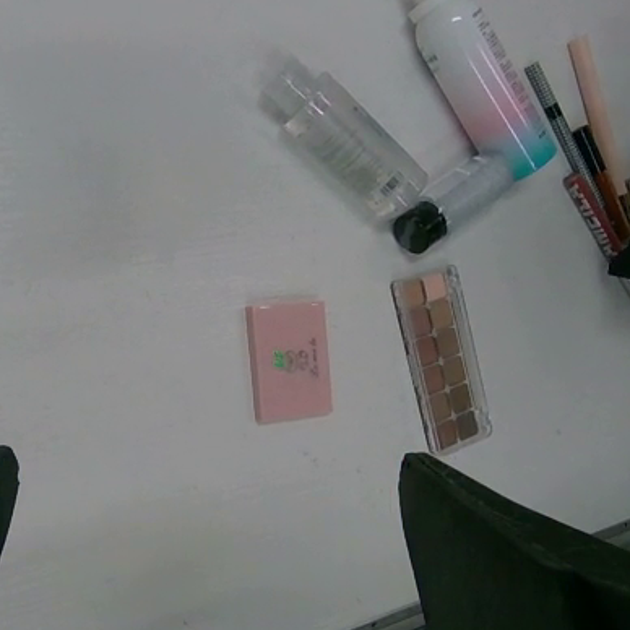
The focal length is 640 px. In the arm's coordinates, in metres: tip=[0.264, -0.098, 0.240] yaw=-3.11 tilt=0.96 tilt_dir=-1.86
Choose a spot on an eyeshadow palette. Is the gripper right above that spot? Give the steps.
Eyeshadow palette: at (431, 306)
Where the gripper would land: (53, 424)
Gap right in the image ≈ 0.257 m
Gap up in the image ≈ 0.081 m
Image right, in the arm's axes = (cos(yaw), sin(yaw)) = (cos(-3.11), sin(-3.11)) = (-1.000, -0.032)
Image up, in the arm's axes = (-sin(yaw), cos(yaw)) = (0.032, -1.000)
Move = gap right · image right + gap up · image up = 0.257 · (-1.000, -0.032) + 0.081 · (0.032, -1.000) = (-0.254, -0.089) m
Target = tip + move = (0.264, -0.098) + (-0.254, -0.089) = (0.010, -0.187) m
Length of the move = √((-0.254)² + (-0.089)²) = 0.269 m
Lined up (within 0.02 m)? 0.269 ≥ 0.02, so no
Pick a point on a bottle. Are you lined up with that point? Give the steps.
Bottle: at (463, 51)
Where the gripper would land: (53, 424)
Gap right in the image ≈ 0.251 m
Gap up in the image ≈ 0.243 m
Image right, in the arm's axes = (cos(yaw), sin(yaw)) = (cos(-3.11), sin(-3.11)) = (-1.000, -0.032)
Image up, in the arm's axes = (-sin(yaw), cos(yaw)) = (0.032, -1.000)
Move = gap right · image right + gap up · image up = 0.251 · (-1.000, -0.032) + 0.243 · (0.032, -1.000) = (-0.243, -0.251) m
Target = tip + move = (0.264, -0.098) + (-0.243, -0.251) = (0.021, -0.349) m
Length of the move = √((-0.243)² + (-0.251)²) = 0.349 m
Lined up (within 0.02 m)? 0.349 ≥ 0.02, so no
